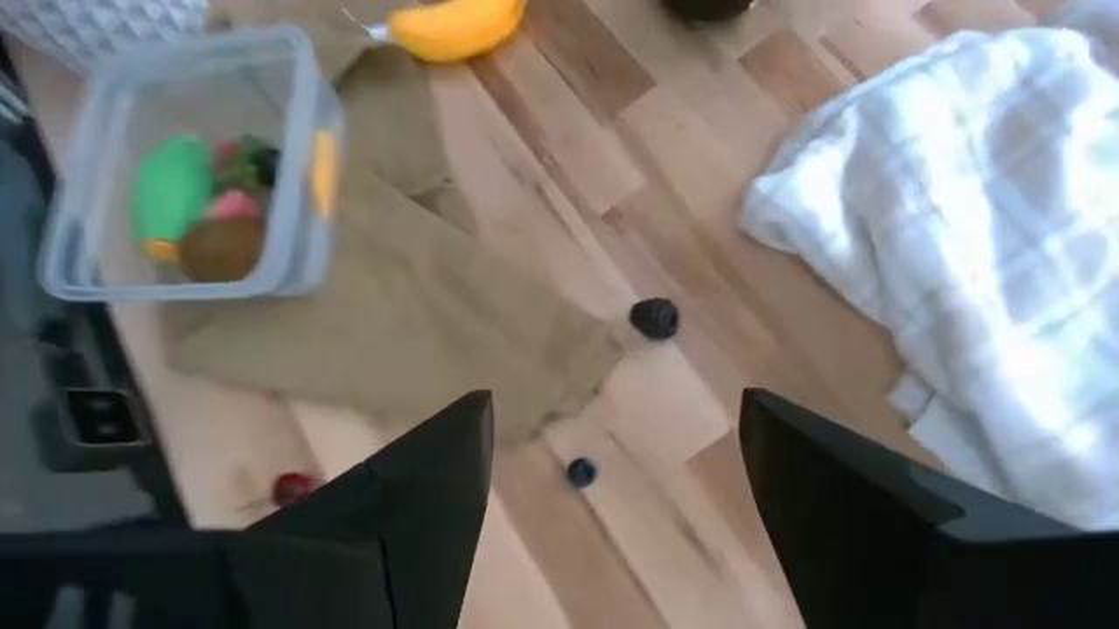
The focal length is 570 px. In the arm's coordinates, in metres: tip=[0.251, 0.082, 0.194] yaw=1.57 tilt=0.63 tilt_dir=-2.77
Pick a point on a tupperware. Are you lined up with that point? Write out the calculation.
Tupperware: at (193, 166)
Where the gripper would land if lowered vertically: (691, 434)
Error right in the image ≈ -0.313 m
Error up in the image ≈ 0.173 m
Image right, in the arm's axes = (cos(yaw), sin(yaw)) = (cos(1.57), sin(1.57)) = (0.001, 1.000)
Image up, in the arm's axes = (-sin(yaw), cos(yaw)) = (-1.000, 0.001)
Move = error right × image right + error up × image up = -0.313 × (0.001, 1.000) + 0.173 × (-1.000, 0.001) = (-0.173, -0.313) m
New position = tip + move = (0.251, 0.082) + (-0.173, -0.313) = (0.078, -0.231) m
Distance to move = √((-0.173)² + (-0.313)²) = 0.358 m
Lined up (within 0.02 m)? 0.358 ≥ 0.02, so no
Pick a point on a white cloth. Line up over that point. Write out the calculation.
White cloth: at (946, 228)
Where the gripper would land if lowered vertically: (691, 434)
Error right in the image ≈ 0.121 m
Error up in the image ≈ 0.091 m
Image right, in the arm's axes = (cos(yaw), sin(yaw)) = (cos(1.57), sin(1.57)) = (0.001, 1.000)
Image up, in the arm's axes = (-sin(yaw), cos(yaw)) = (-1.000, 0.001)
Move = error right × image right + error up × image up = 0.121 × (0.001, 1.000) + 0.091 × (-1.000, 0.001) = (-0.091, 0.121) m
New position = tip + move = (0.251, 0.082) + (-0.091, 0.121) = (0.160, 0.203) m
Distance to move = √((-0.091)² + 0.121²) = 0.151 m
Already lined up (within 0.02 m)? 0.151 ≥ 0.02, so no
